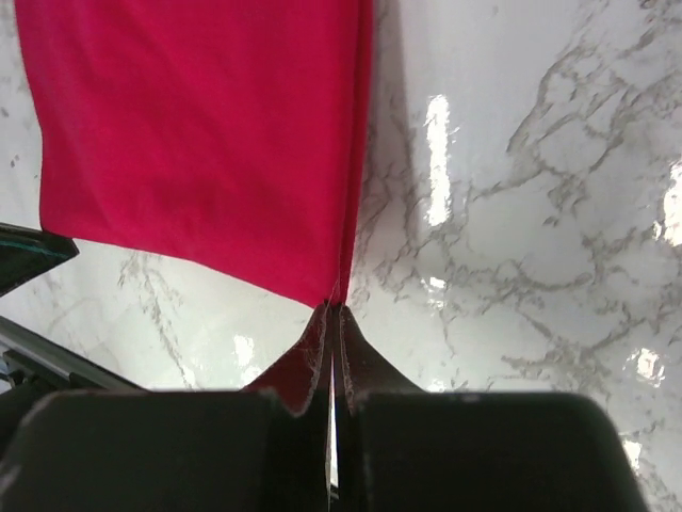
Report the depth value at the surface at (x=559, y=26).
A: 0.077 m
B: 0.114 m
B
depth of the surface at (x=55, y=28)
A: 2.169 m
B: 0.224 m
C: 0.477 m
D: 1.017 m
B
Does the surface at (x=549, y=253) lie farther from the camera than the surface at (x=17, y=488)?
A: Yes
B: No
A
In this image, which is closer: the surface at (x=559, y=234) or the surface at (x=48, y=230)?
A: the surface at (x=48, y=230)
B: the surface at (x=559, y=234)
B
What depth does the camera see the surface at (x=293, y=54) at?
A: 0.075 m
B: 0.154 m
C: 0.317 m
B
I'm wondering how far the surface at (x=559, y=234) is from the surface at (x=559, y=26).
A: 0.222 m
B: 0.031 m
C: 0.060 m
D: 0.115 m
C
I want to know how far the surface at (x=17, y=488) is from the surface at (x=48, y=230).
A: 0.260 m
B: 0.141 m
A
